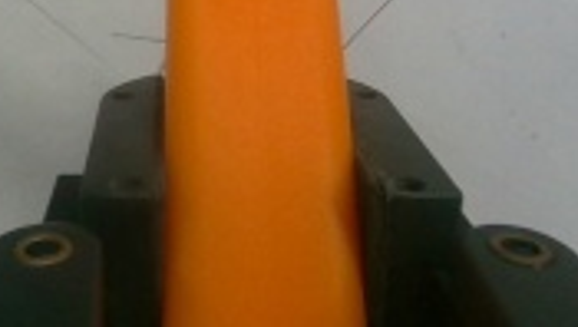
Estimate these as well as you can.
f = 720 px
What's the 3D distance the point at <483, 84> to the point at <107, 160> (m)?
0.171 m

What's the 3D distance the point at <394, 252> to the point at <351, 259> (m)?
0.005 m

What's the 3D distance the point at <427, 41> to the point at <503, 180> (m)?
0.051 m

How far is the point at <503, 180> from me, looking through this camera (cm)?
21.7 cm

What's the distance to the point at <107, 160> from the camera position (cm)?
8.4 cm

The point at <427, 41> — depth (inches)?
9.3 in

